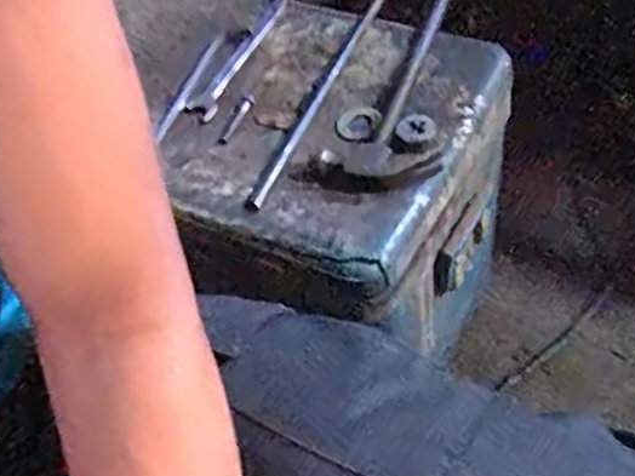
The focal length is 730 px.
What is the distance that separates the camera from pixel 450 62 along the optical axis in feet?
2.35

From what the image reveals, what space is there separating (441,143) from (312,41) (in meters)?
0.22

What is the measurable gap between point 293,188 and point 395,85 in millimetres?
158

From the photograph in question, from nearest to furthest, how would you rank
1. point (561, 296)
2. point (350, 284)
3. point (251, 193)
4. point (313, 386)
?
point (350, 284)
point (251, 193)
point (313, 386)
point (561, 296)

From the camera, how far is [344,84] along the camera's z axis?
725mm

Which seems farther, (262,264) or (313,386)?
(313,386)

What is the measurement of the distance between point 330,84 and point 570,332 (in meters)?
0.49

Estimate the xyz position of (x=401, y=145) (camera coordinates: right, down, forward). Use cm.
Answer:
(7.5, -8.2, 64.4)

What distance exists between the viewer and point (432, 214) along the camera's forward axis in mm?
628

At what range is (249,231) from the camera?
62.1 centimetres

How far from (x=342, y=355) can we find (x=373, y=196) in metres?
0.20

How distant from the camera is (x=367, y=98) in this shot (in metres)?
0.71

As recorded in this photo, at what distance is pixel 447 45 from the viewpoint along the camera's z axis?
735mm

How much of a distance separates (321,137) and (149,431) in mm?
403

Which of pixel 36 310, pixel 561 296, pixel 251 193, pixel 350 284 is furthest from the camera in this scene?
pixel 561 296

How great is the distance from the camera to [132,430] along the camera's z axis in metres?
0.32

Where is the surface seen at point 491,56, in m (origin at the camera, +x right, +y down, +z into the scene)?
(0.171, -0.179, 0.710)

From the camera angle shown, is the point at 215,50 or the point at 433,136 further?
the point at 215,50

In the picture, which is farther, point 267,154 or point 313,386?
point 313,386

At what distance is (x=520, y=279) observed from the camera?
1021mm

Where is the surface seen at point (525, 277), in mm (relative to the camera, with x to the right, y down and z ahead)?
(294, 56, 1019)

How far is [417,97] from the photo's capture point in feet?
2.28

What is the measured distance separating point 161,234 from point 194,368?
64 millimetres
